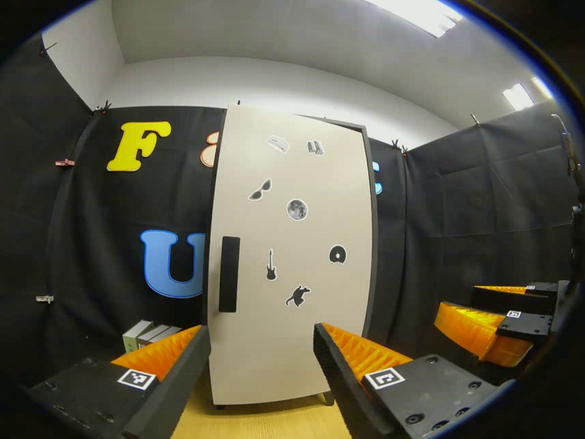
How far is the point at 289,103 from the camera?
1.418m

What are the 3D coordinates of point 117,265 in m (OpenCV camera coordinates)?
(-0.729, 0.219, 0.687)

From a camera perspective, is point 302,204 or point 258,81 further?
point 258,81

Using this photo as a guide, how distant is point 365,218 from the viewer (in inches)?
19.26

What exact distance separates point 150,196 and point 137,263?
337 mm

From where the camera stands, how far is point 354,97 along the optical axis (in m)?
1.693

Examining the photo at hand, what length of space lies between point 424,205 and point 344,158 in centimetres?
95.0

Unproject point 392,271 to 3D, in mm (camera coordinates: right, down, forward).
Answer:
(586, 329, 1143)

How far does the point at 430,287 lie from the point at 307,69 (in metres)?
2.190

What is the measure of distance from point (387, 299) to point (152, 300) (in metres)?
1.210

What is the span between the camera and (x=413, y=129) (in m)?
1.864

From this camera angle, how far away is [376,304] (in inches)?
42.53

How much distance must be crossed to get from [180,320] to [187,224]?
0.472 metres

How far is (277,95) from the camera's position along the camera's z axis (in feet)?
4.594

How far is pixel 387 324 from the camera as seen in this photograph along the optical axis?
3.554ft

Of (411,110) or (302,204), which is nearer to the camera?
(302,204)

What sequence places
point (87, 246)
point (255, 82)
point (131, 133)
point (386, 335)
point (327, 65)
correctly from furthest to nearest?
point (327, 65), point (255, 82), point (386, 335), point (131, 133), point (87, 246)

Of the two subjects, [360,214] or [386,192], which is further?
[386,192]

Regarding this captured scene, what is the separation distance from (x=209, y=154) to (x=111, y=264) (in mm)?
727

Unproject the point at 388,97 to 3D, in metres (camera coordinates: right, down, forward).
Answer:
(1.093, -1.474, 1.869)

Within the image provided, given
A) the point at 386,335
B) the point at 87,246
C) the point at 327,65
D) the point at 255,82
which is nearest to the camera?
the point at 87,246

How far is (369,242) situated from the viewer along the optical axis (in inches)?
18.98

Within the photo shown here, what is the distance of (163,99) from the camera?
42.80 inches
